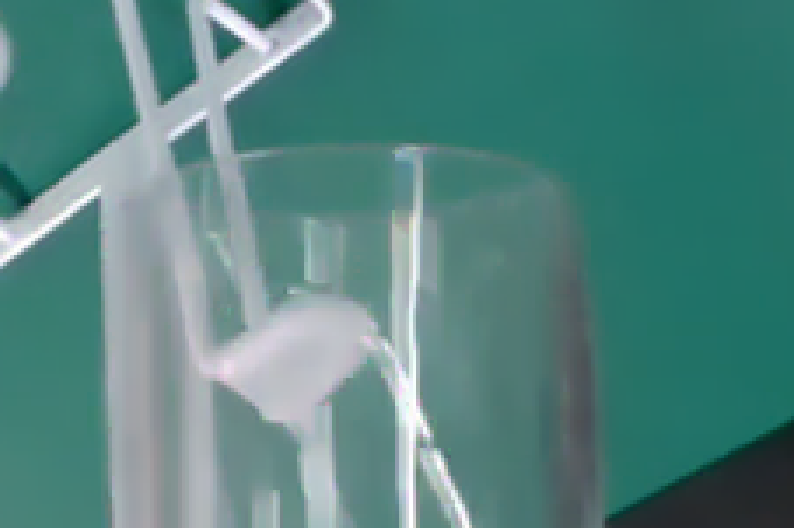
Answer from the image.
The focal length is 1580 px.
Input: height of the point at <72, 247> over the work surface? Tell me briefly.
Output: Its height is 0 mm.
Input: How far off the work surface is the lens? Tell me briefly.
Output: It's 351 mm up.
